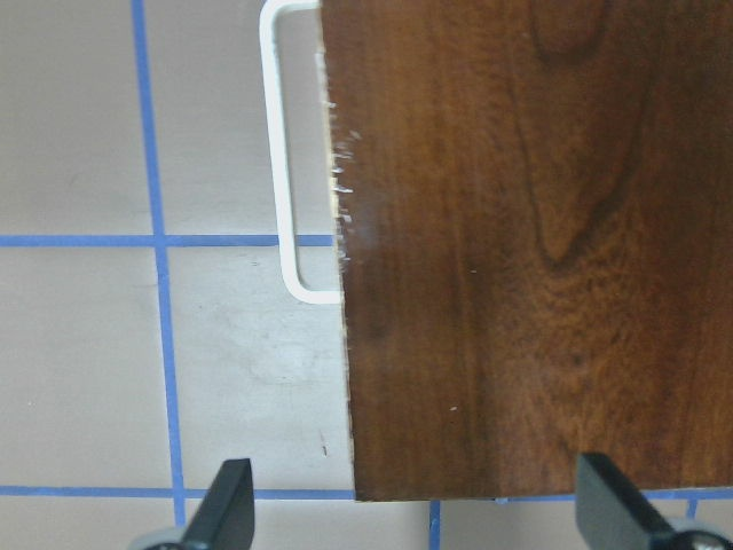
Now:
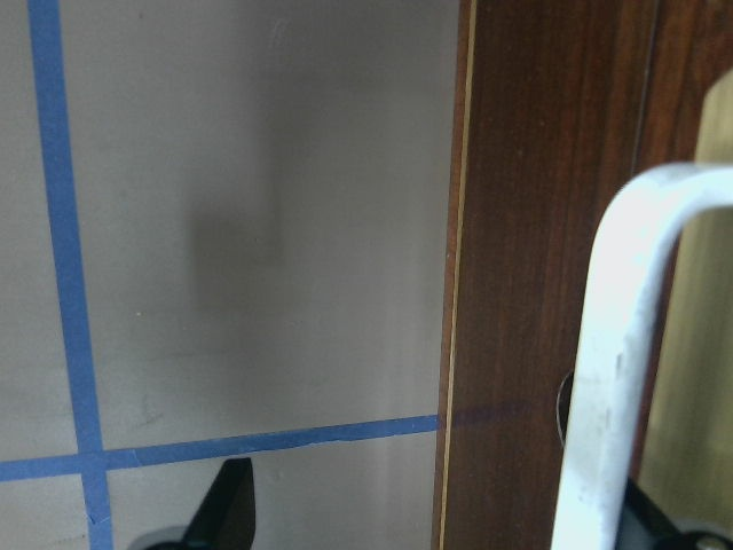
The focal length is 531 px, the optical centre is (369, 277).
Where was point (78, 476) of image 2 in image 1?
[152, 248]
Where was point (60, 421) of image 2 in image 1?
[144, 215]
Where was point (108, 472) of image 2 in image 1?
[171, 247]
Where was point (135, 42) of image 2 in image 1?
[179, 18]
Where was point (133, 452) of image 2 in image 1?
[179, 237]
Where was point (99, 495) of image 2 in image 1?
[162, 262]
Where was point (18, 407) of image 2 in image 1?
[126, 205]
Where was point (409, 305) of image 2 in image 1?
hidden
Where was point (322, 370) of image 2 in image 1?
hidden
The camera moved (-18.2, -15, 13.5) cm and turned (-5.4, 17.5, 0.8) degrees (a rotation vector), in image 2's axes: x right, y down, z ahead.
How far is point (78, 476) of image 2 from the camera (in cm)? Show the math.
In image 1: (152, 248)
Lens distortion: small
Without the rotation = (152, 248) rotated by (5.4, -17.5, -0.8) degrees = (-77, 191)
Shift in y = 191 − 476 = -285 px
Pixels from centre = 191 − 277 = -86 px
Depth = (focal length × move down − pixels from centre × move ahead) / shift = (531 × (-15) − (-86) × 13.5) / (-285) = (-7965 − (-1161)) / (-285) = -6804 / (-285) = 23.9 cm
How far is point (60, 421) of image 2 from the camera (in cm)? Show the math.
In image 1: (144, 215)
Lens distortion: small
Without the rotation = (144, 215) rotated by (5.4, -17.5, -0.8) degrees = (-92, 149)
Shift in y = 149 − 421 = -272 px
Pixels from centre = 149 − 277 = -128 px
Depth = (focal length × move down − pixels from centre × move ahead) / shift = (531 × (-15) − (-128) × 13.5) / (-272) = (-7965 − (-1728)) / (-272) = -6237 / (-272) = 22.9 cm
